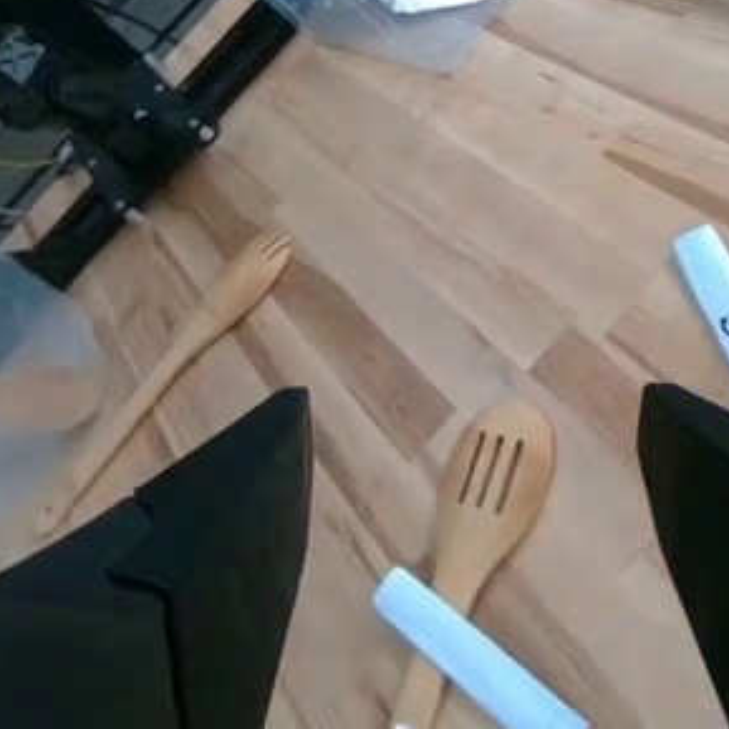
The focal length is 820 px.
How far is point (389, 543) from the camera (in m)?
0.47
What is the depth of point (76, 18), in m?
1.12
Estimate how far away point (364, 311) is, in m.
0.57
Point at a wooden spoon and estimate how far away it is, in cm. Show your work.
Position in the image: (248, 278)
Endpoints: (40, 511), (286, 236)
Apparent span = √((286 − 40)² + (511 − 236)²) = 369 px
Actual span ≈ 29.8 cm
Distance = focal length × actual span ÷ apparent span = 820 × 29.8 ÷ 369 = 66.2 cm
